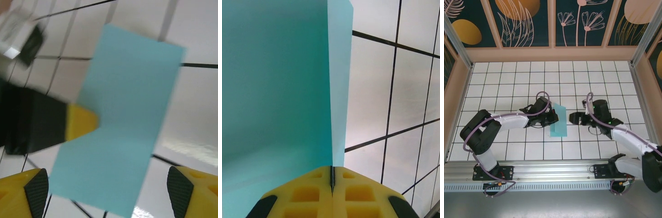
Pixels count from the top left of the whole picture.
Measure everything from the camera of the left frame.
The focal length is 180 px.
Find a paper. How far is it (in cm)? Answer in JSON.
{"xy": [126, 123], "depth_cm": 18.9}
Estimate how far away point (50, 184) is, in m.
0.181
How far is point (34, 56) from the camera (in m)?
0.192
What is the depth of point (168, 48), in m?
0.197
